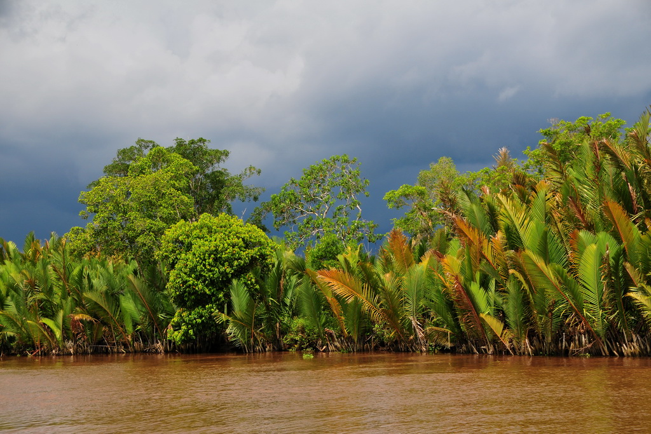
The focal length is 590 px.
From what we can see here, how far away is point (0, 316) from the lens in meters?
20.2

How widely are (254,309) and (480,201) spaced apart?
755cm

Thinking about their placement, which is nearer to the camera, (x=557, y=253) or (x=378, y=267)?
(x=557, y=253)

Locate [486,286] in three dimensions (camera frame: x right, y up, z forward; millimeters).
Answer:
(4142, -1804, 15219)

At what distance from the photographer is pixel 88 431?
7.35 metres

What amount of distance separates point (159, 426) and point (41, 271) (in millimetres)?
15175

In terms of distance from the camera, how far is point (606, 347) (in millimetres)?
13047

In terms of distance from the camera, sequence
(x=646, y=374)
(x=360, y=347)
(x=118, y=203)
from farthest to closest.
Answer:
(x=118, y=203) → (x=360, y=347) → (x=646, y=374)

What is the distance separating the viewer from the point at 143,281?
19906 millimetres

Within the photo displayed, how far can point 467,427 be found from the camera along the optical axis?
6.63 metres

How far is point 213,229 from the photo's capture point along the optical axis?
18578 millimetres

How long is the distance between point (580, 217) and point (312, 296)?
25.1ft

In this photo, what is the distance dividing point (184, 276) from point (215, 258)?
3.41 ft

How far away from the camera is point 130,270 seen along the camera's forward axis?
68.1 feet

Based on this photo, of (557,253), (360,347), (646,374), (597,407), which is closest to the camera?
(597,407)

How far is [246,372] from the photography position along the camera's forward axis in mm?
13461

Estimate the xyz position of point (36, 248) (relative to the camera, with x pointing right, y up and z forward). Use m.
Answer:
(-13.00, -1.40, 26.53)

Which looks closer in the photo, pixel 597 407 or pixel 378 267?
pixel 597 407

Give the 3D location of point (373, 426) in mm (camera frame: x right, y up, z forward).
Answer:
(566, -2473, 6953)

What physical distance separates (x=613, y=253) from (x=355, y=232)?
13.1 meters

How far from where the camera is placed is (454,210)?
1880 centimetres

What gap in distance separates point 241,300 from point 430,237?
7496mm

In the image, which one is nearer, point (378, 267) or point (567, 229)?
point (567, 229)
